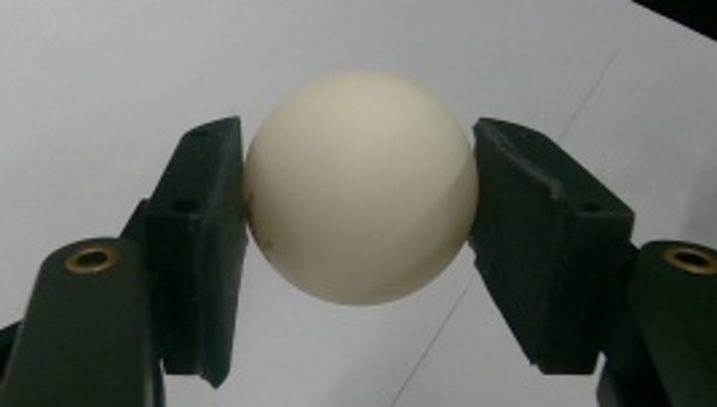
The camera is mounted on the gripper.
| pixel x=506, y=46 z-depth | 355 millimeters |
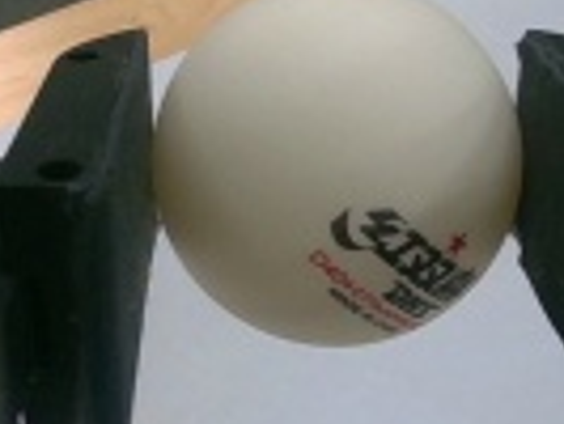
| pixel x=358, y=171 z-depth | 101 millimeters |
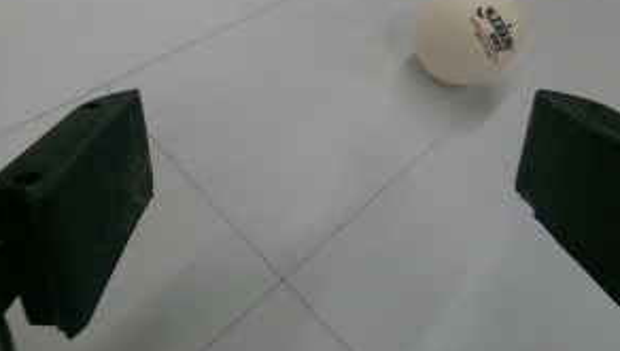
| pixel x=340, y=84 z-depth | 176 millimeters |
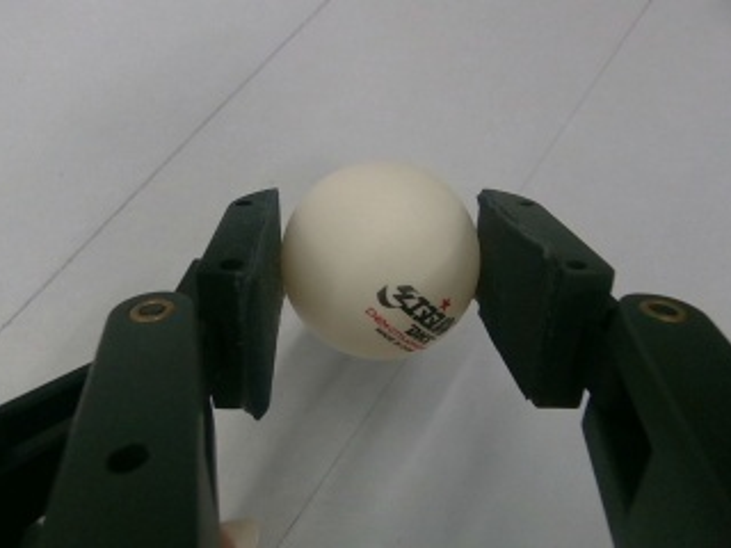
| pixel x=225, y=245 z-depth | 88 millimeters |
